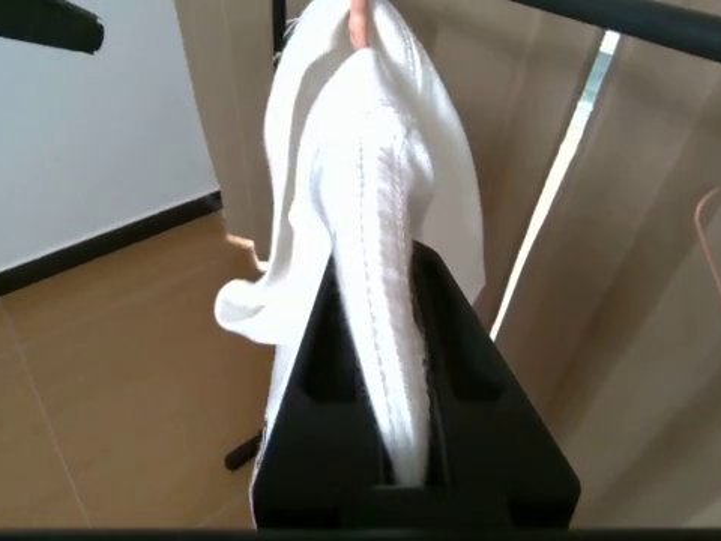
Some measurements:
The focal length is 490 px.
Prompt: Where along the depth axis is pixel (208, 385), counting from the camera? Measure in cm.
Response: Approx. 150.0 cm.

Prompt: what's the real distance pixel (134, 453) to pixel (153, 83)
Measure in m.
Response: Approx. 1.176 m.

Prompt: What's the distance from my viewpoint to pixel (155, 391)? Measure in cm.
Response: Approx. 146.3 cm.

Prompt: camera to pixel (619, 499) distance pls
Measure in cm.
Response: Approx. 93.2 cm.

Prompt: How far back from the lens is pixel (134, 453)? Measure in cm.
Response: Approx. 131.4 cm.

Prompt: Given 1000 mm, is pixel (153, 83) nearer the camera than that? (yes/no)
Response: No.

